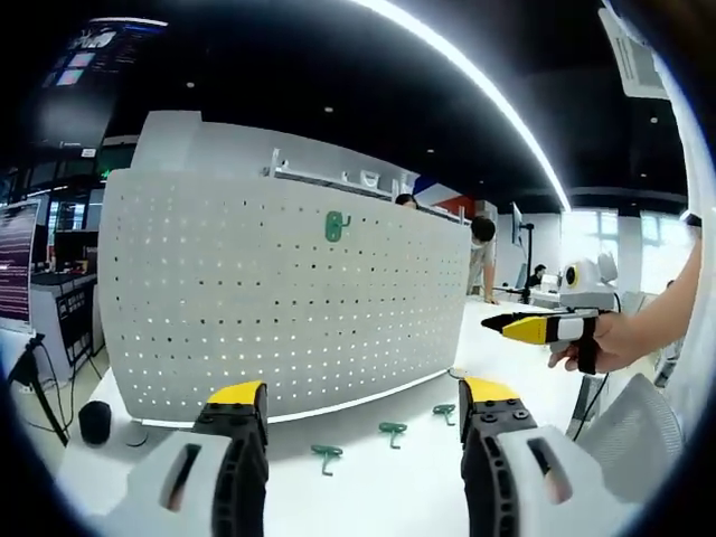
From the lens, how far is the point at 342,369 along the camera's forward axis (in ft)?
1.229

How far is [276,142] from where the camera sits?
252.1cm

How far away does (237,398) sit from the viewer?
0.080 metres

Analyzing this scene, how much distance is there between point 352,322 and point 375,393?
16.9cm

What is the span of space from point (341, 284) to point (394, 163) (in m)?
3.624

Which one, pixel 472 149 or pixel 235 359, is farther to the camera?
pixel 472 149

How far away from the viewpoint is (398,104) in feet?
6.927

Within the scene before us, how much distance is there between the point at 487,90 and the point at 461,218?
1.838m

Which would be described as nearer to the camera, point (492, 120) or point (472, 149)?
point (492, 120)

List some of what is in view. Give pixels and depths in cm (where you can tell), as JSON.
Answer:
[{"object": "white table", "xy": [369, 503]}, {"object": "pegboard", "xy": [280, 302], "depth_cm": 30.7}]

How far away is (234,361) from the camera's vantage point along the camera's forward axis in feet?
0.908

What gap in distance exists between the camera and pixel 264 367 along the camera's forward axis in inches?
11.86

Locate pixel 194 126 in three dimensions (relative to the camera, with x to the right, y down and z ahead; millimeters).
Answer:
(-1890, -1651, 1782)

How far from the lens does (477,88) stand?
65.05 inches

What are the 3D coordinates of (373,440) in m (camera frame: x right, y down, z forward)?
(0.018, 0.258, 0.299)

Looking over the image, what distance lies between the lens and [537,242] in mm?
4482

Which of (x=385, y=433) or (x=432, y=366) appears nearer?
(x=385, y=433)

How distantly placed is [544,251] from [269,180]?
6.041m
